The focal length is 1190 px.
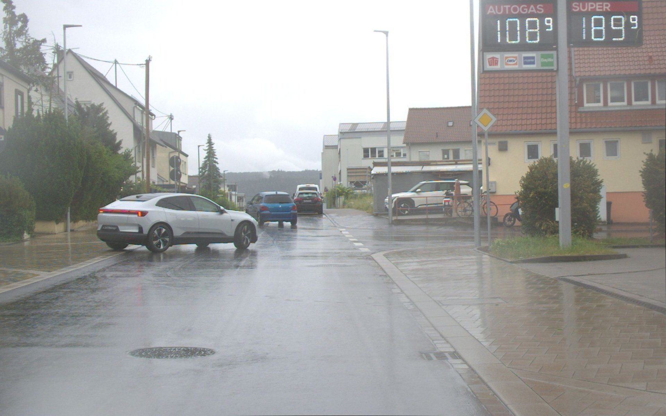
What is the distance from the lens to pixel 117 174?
5062cm

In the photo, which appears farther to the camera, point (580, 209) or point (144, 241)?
point (144, 241)

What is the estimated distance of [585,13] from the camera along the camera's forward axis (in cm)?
2511

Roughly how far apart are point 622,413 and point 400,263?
54.5ft

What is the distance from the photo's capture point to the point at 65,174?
44.1 m

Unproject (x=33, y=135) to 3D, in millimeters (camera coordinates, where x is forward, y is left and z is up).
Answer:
(44108, 11048, 2524)

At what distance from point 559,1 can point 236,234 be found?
11.7 metres

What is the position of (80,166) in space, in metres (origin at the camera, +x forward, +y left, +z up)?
(44.47, 9.36, 1.38)

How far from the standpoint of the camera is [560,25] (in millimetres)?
25053

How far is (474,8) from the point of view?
27248 millimetres

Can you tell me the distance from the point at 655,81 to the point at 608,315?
37.1 m

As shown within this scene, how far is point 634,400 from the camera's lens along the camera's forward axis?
8578 mm

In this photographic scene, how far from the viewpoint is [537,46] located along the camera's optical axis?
2700 centimetres

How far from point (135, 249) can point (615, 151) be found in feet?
80.6

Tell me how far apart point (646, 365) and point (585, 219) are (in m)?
21.3

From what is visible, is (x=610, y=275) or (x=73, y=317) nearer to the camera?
(x=610, y=275)

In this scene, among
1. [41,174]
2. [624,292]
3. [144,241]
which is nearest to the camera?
[624,292]

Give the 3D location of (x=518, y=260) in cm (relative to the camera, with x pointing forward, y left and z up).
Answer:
(2352, -371, -111)

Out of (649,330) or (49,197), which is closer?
(649,330)

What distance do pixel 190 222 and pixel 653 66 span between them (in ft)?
82.9

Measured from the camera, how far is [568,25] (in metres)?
25.0

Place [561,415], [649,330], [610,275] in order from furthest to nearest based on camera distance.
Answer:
[610,275]
[649,330]
[561,415]

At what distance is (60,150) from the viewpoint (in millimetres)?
44290
